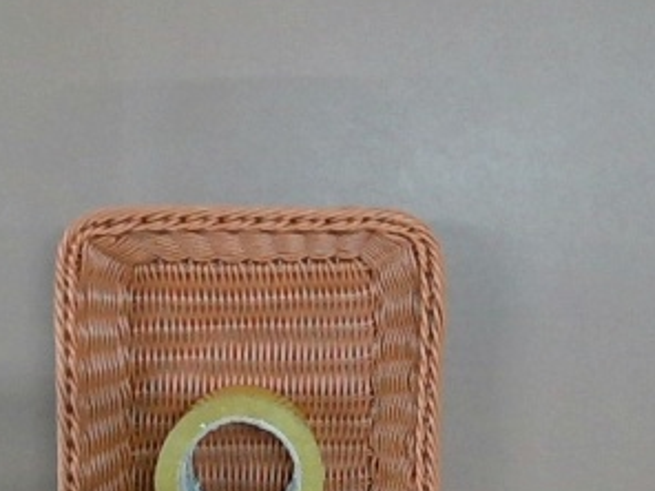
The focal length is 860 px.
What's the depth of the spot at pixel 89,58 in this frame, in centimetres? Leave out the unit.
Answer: 60.0
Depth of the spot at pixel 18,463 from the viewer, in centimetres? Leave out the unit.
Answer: 59.5
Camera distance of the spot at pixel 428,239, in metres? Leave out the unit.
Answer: 0.544
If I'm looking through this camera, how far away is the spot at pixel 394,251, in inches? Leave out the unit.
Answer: 22.2
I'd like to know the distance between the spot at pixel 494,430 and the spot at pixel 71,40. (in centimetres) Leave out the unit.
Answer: 40.1
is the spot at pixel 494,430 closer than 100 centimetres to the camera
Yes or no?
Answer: Yes
